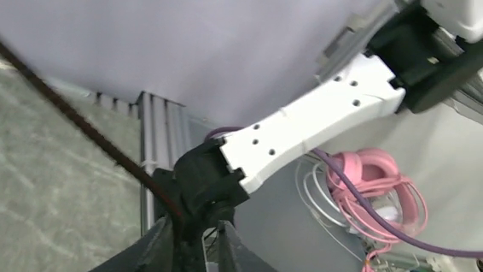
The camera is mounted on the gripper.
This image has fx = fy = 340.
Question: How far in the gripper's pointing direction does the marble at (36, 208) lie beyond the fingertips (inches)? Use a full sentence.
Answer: Measured along the approach axis, the fingertips are short of the marble at (36, 208) by 5.7in.

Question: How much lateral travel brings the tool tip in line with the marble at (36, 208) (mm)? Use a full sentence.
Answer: The TCP must translate sideways to align with the marble at (36, 208), by 199mm to the left.

